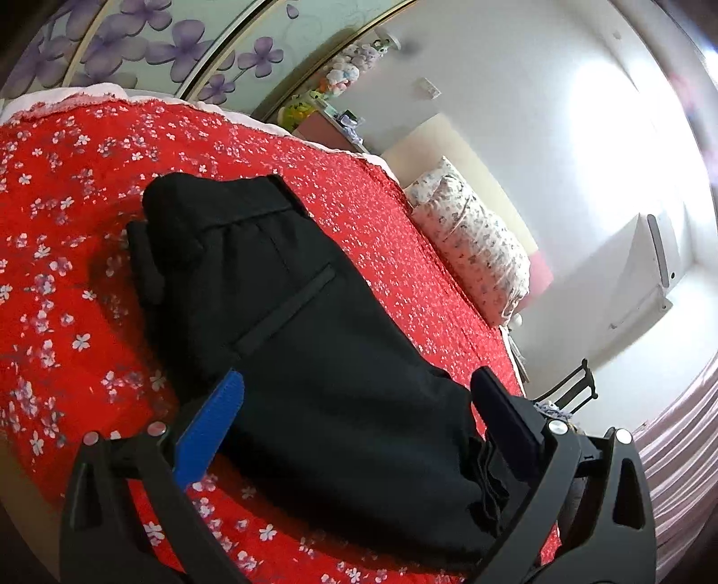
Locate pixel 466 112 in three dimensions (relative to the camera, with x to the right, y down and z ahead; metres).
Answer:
(0.748, -1.251, 1.516)

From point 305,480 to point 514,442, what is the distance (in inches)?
3.61

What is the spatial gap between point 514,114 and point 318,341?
214.0cm

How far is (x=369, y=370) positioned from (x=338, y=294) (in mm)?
65

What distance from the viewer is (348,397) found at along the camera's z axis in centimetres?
16.0

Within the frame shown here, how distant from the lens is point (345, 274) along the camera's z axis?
0.244 meters

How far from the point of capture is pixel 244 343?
4.81 inches

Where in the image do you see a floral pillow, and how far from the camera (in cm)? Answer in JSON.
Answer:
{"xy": [471, 251], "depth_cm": 113.3}

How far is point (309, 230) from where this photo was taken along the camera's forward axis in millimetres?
228

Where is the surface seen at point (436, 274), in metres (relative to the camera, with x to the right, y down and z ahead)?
(0.268, -0.064, 0.919)

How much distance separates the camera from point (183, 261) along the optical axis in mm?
111

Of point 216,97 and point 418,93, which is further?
point 418,93

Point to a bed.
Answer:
(67, 251)

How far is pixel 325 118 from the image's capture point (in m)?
1.414

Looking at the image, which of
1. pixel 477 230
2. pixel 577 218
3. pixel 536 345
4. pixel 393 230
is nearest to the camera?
pixel 393 230

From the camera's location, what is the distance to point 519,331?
1.992m

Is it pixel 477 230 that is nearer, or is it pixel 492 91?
pixel 477 230

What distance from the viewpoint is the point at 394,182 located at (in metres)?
1.470

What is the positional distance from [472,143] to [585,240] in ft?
3.934
